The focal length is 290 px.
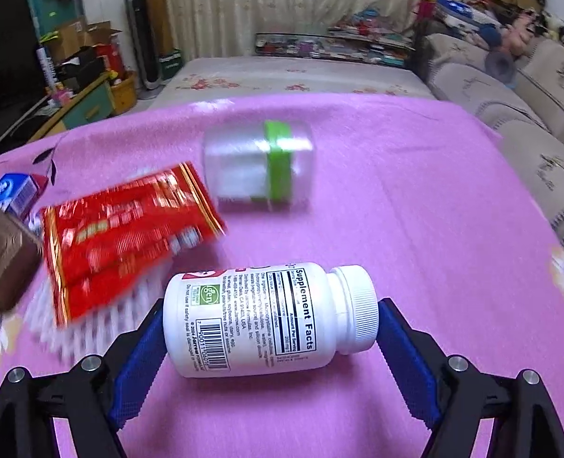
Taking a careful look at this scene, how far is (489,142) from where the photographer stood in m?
0.25

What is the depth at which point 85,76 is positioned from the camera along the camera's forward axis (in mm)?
1320

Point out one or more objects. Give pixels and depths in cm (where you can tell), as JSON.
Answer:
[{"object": "red snack wrapper", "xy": [122, 235]}, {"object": "brown square packet", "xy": [3, 268]}, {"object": "white brush", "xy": [94, 320]}, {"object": "white supplement bottle", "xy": [259, 320], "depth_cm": 9.6}, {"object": "green band", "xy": [279, 164]}, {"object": "pink tablecloth", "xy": [414, 212], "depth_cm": 19.7}]

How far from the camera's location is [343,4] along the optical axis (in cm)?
192.7

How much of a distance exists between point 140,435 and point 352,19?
2.79m

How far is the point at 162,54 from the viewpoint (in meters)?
2.03

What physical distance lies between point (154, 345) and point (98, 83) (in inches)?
79.49

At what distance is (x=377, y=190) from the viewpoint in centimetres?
20.8

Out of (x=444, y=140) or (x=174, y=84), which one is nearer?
(x=444, y=140)

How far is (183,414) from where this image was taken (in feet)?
0.38

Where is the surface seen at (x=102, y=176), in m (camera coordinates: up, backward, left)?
(0.046, -0.215, 0.156)

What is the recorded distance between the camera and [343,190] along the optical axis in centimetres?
20.8

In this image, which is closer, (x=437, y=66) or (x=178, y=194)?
(x=178, y=194)

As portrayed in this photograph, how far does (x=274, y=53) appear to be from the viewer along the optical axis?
1.97 m

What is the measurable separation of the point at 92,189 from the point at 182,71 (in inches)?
82.07

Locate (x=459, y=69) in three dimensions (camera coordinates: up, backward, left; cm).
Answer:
(94.8, -129.9, -107.2)

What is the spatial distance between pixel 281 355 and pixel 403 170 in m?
0.18

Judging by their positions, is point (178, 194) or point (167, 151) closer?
point (178, 194)
